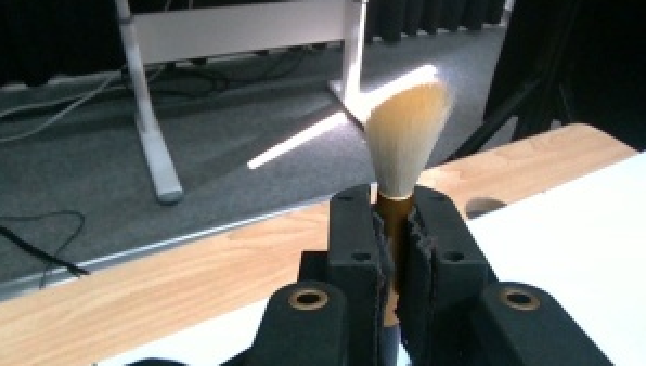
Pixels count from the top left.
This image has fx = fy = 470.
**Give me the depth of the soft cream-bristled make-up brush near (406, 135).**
Around 0.089 meters.

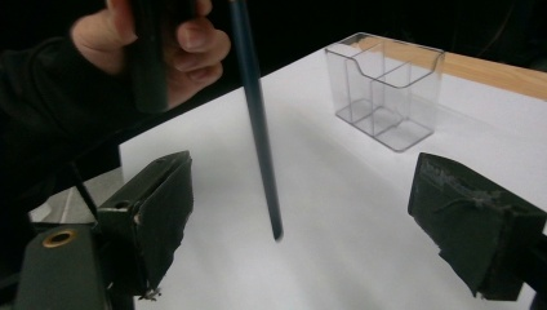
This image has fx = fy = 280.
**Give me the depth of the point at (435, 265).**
Around 0.223 meters.

